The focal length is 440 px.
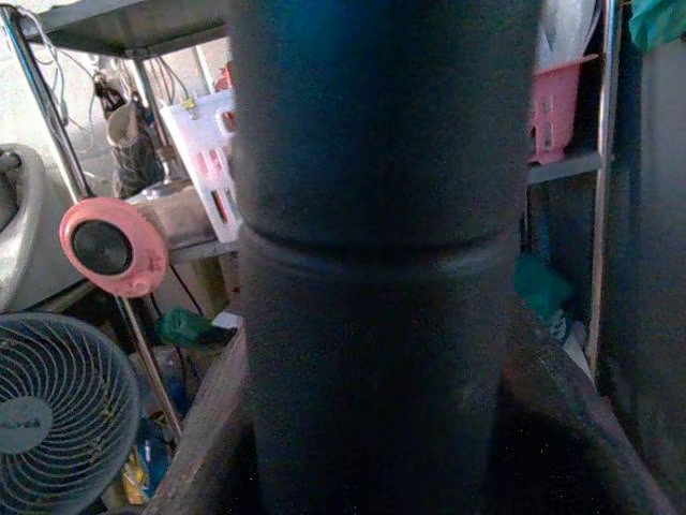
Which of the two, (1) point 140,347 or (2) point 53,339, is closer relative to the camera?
(2) point 53,339

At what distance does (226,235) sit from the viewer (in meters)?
0.666

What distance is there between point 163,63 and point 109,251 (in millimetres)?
534

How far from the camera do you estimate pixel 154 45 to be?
0.894 m

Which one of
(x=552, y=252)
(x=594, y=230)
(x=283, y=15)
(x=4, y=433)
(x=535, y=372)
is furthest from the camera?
(x=552, y=252)

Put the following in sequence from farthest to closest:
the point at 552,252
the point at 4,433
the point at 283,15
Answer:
the point at 552,252 > the point at 4,433 > the point at 283,15

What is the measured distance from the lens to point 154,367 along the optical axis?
78.0 cm

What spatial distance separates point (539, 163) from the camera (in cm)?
63.0

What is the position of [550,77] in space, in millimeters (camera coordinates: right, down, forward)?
(276, -230, 572)

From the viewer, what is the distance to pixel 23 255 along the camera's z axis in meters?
0.864

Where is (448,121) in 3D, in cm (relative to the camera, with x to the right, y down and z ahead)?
(1.1, -1.4, 4.6)

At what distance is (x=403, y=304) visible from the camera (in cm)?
5.5

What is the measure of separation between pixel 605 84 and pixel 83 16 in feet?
2.328

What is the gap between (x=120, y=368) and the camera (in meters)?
0.607

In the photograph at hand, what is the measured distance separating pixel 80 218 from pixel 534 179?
2.229 ft

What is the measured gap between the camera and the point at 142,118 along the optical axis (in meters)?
0.909

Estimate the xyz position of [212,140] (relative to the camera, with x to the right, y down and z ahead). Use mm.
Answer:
(-183, -156, 607)

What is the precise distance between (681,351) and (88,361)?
32.53 inches

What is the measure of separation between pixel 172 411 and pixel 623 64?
91.4cm

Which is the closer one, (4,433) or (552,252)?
(4,433)

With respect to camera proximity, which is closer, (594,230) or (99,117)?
(594,230)

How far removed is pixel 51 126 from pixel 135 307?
319 mm

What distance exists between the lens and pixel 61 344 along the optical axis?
0.578m
